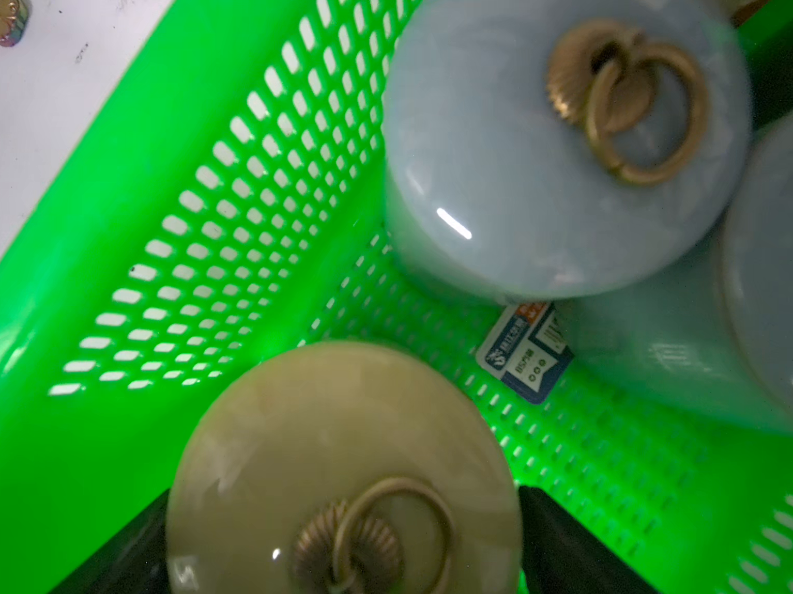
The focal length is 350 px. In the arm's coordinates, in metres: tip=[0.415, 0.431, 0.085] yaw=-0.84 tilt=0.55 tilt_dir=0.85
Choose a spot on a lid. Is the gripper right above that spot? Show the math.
Lid: at (512, 197)
Spot straight below the gripper: (352, 505)
Error right in the picture ≈ 0.035 m
Error up in the picture ≈ 0.071 m
Picture right, in the arm's axes = (cos(yaw), sin(yaw)) = (cos(-0.84), sin(-0.84)) = (0.667, -0.745)
Picture up, in the arm's axes = (-sin(yaw), cos(yaw)) = (0.745, 0.667)
Move = error right * picture right + error up * picture up = 0.035 * (0.667, -0.745) + 0.071 * (0.745, 0.667) = (0.076, 0.021) m
Target = tip + move = (0.415, 0.431) + (0.076, 0.021) = (0.491, 0.452) m
Distance to move = sqrt(0.076^2 + 0.021^2) = 0.079 m
Lined up (within 0.02 m)? 0.079 >= 0.02, so no
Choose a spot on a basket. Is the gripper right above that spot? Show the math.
Basket: at (198, 252)
Spot straight below the gripper: (352, 505)
Error right in the picture ≈ -0.047 m
Error up in the picture ≈ 0.066 m
Picture right, in the arm's axes = (cos(yaw), sin(yaw)) = (cos(-0.84), sin(-0.84)) = (0.667, -0.745)
Picture up, in the arm's axes = (-sin(yaw), cos(yaw)) = (0.745, 0.667)
Move = error right * picture right + error up * picture up = -0.047 * (0.667, -0.745) + 0.066 * (0.745, 0.667) = (0.018, 0.079) m
Target = tip + move = (0.415, 0.431) + (0.018, 0.079) = (0.433, 0.510) m
Distance to move = sqrt(0.018^2 + 0.079^2) = 0.081 m
Lined up (within 0.02 m)? 0.081 >= 0.02, so no
